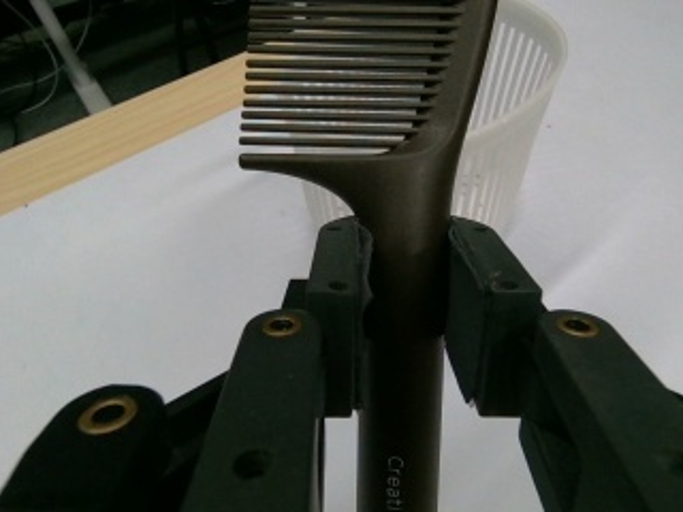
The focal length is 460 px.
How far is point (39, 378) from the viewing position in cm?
22.8

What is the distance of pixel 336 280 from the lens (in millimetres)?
81

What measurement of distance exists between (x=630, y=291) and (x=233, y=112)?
285 millimetres

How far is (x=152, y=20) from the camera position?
71.01 inches

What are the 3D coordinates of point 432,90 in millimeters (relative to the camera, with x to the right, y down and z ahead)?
(19, -35, 97)

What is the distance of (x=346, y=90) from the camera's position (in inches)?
3.90

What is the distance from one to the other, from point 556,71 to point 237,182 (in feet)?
0.636

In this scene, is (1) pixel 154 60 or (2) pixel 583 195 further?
(1) pixel 154 60

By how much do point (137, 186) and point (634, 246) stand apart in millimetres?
302

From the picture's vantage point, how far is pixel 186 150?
32.2cm

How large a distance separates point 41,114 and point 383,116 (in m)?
1.720

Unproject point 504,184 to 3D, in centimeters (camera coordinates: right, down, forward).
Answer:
(7.8, -3.4, 21.8)

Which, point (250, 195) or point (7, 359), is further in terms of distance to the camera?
point (250, 195)

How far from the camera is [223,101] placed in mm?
388

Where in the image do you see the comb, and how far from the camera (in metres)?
[406, 201], 0.096 metres

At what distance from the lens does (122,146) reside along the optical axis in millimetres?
362

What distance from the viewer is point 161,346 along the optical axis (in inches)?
9.17
